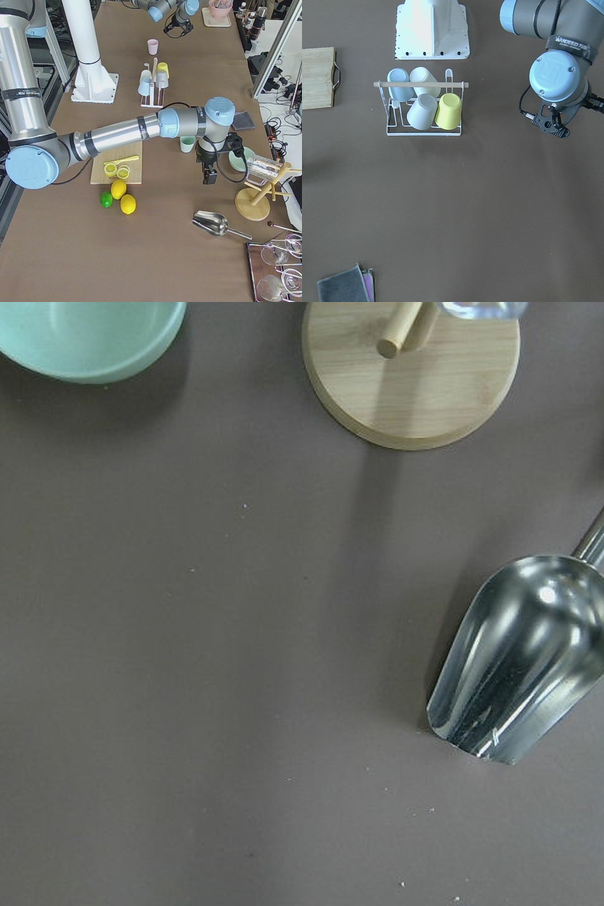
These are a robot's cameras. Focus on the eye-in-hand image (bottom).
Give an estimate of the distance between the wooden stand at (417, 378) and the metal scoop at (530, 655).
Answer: Approx. 20.1 cm
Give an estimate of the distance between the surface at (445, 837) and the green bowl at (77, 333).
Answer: Approx. 42.6 cm
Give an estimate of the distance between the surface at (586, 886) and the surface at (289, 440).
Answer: Approx. 37.4 cm
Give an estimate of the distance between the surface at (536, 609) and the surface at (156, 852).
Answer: Approx. 30.3 cm
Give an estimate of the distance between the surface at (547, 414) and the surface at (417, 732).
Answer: Approx. 24.1 cm
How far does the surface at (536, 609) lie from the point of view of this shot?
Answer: Approx. 37.3 cm
